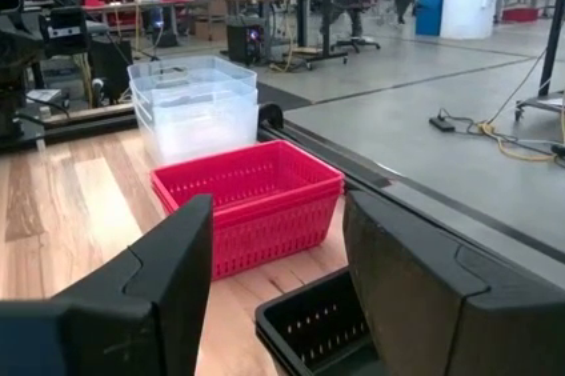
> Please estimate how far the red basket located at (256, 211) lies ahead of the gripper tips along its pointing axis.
approximately 21.3 cm
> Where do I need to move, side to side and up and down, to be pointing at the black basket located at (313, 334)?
3.5 cm to the right; 14.9 cm down
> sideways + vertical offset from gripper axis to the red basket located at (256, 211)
0.3 cm to the right; 12.0 cm down
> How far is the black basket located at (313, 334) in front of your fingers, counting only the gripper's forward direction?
approximately 11.2 cm
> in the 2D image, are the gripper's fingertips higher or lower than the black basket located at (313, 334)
higher
